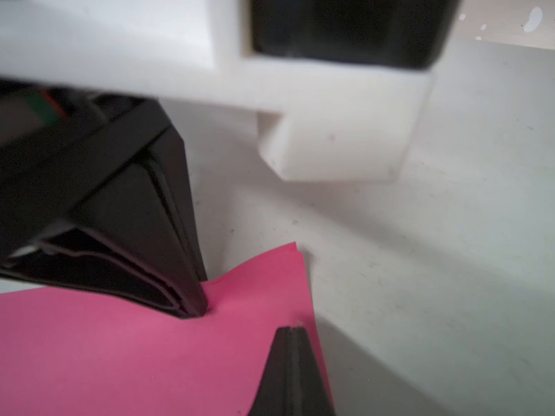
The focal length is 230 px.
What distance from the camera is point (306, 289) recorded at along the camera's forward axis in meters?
0.124

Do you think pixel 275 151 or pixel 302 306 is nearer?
pixel 275 151

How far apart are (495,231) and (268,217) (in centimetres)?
14.1

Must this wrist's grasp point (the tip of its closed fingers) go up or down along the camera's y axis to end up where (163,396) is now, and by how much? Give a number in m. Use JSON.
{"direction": "down", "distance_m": 0.025}

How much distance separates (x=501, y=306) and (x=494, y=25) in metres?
0.454

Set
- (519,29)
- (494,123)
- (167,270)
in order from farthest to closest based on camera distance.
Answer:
(519,29), (494,123), (167,270)

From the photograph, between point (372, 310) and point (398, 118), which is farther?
point (372, 310)

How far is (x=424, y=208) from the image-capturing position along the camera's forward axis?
15.1 cm

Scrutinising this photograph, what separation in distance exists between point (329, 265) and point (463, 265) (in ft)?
0.244

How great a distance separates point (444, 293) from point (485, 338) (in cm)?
2.2

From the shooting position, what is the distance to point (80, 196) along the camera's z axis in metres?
0.053

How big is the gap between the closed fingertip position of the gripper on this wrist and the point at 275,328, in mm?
21

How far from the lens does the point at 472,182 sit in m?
0.162

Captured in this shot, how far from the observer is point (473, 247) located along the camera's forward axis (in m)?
0.131

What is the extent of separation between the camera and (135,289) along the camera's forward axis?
103 millimetres

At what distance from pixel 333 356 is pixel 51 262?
0.382 feet

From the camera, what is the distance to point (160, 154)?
78 mm

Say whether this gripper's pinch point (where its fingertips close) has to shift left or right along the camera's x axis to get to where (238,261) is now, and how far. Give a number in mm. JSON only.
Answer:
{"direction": "left", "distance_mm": 28}

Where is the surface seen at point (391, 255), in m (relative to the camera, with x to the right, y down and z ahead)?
(0.067, 0.026, 0.132)

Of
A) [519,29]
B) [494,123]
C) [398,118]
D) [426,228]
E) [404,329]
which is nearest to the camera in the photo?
[398,118]

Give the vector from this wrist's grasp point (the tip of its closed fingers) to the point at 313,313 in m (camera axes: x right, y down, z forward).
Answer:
(0.013, 0.000, 0.022)

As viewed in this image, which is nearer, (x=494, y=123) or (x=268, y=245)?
(x=268, y=245)

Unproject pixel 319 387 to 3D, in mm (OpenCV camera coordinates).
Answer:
(12, 46, 65)

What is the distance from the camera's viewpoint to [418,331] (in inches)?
4.27

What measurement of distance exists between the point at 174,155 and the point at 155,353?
0.285ft

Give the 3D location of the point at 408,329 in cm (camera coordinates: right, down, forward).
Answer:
(6.3, 5.5, 10.9)

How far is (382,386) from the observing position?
0.320 ft
